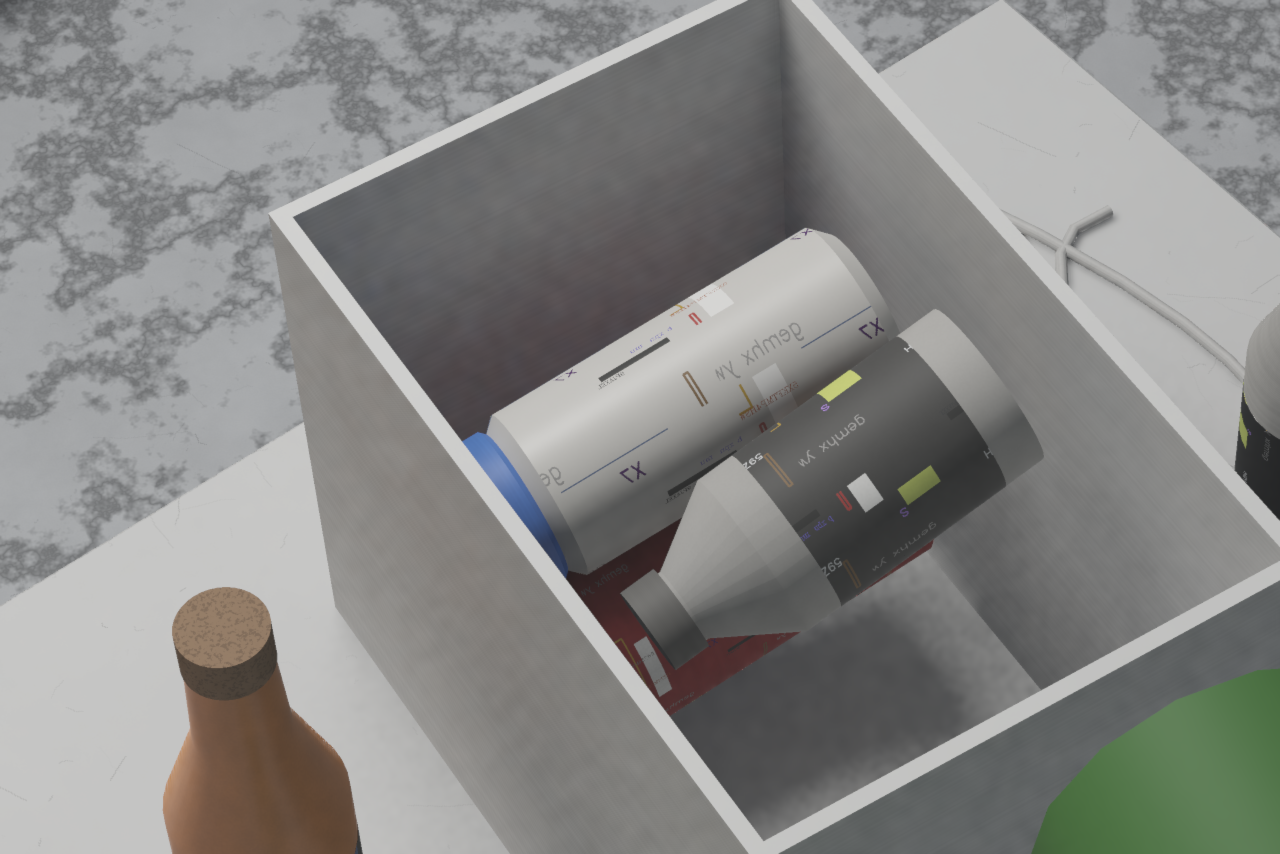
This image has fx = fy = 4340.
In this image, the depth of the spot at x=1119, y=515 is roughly 142 cm.
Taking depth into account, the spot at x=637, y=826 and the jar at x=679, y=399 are 15 cm apart.
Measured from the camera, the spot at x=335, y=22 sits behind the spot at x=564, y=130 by 125 cm.
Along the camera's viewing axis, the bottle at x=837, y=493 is 135 cm out.
